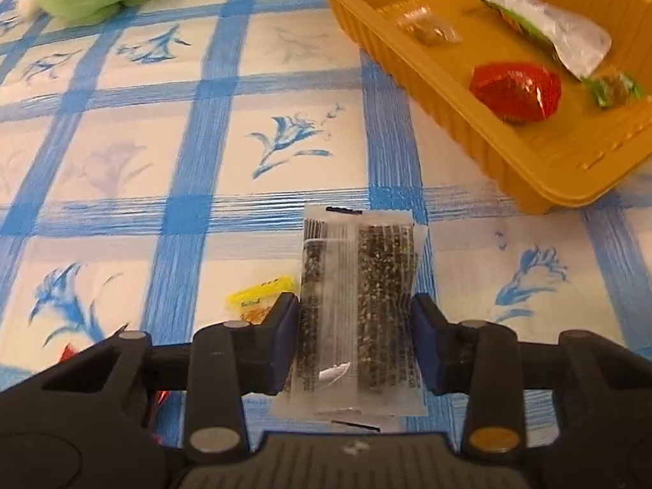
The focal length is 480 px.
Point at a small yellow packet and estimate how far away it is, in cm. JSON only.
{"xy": [252, 303], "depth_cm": 21.1}
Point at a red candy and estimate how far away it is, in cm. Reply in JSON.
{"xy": [519, 92], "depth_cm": 26.5}
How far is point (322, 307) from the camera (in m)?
0.148
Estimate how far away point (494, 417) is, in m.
0.065
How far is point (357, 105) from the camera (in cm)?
30.7
